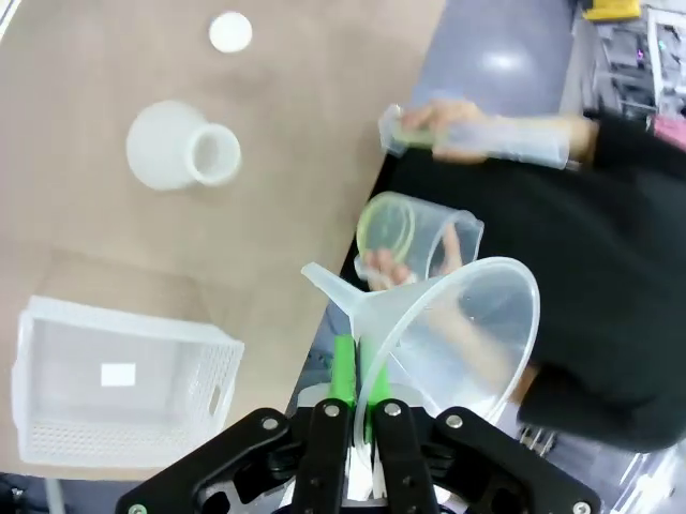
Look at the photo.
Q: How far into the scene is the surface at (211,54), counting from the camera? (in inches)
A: Roughly 16.2 in
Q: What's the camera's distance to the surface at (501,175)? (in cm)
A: Roughly 55.1 cm
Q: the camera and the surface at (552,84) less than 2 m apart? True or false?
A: False
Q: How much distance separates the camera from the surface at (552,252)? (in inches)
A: Roughly 19.3 in
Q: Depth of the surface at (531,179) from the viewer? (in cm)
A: Roughly 52.2 cm
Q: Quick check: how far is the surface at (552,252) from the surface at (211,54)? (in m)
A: Roughly 0.519 m
